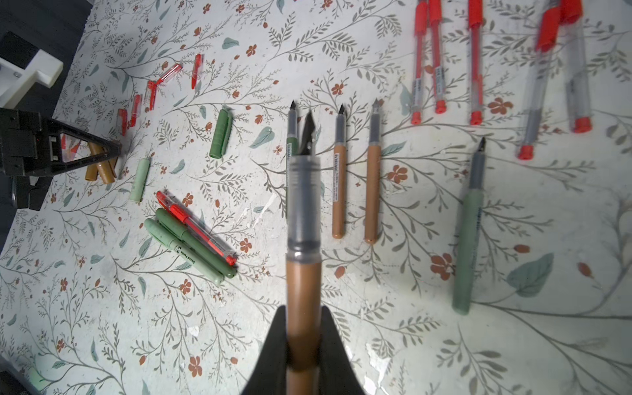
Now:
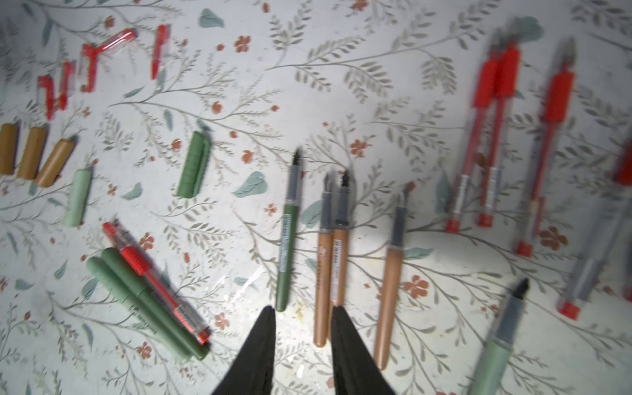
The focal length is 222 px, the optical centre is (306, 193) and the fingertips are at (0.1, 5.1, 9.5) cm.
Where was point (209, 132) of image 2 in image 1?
[231, 110]
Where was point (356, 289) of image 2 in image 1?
[350, 190]
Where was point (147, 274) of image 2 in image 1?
[188, 220]
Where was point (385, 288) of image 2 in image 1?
[369, 177]
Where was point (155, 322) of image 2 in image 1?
[193, 254]
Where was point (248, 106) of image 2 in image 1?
[257, 86]
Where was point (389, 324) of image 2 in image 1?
[376, 205]
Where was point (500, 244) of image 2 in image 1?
[458, 122]
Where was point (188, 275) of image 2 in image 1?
[219, 216]
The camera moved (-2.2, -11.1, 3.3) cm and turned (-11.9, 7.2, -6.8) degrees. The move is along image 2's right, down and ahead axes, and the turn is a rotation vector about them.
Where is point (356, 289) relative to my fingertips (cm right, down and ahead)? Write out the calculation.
Match in image 1: (350, 190)
Lens distortion: small
Corrected for the turn = (350, 190) rotated by (11.9, -7.2, 6.8) degrees = (325, 147)
Disparity in y = 147 - 289 = -142 px
Pixels from centre = 147 - 193 = -46 px
Depth = (focal length * move down - pixels from centre * move ahead) / disparity = (222 * (-11.1) - (-46) * 3.3) / (-142) = (-2464.2 - (-151.8)) / (-142) = -2312.4 / (-142) = 16.3 cm
Right of the camera ≈ 3.7 cm
Down from the camera ≈ 6.6 cm
From the fingertips = (right, down, depth) - fingertips = (3.7, 6.6, 16.3) - (0.1, 5.1, 9.5) = (3.6, 1.5, 6.8) cm
Between the fingers? no
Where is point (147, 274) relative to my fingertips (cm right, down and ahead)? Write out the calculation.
Match in image 1: (188, 220)
Lens distortion: small
Corrected for the turn = (188, 220) rotated by (11.9, -7.2, 6.8) degrees = (149, 157)
Disparity in y = 157 - 274 = -117 px
Pixels from centre = 157 - 193 = -36 px
Depth = (focal length * move down - pixels from centre * move ahead) / disparity = (222 * (-11.1) - (-36) * 3.3) / (-117) = (-2464.2 - (-118.8)) / (-117) = -2345.4 / (-117) = 20.0 cm
Right of the camera ≈ -14.3 cm
Down from the camera ≈ 6.8 cm
From the fingertips = (right, down, depth) - fingertips = (-14.3, 6.8, 20.0) - (0.1, 5.1, 9.5) = (-14.4, 1.7, 10.5) cm
Between the fingers? no
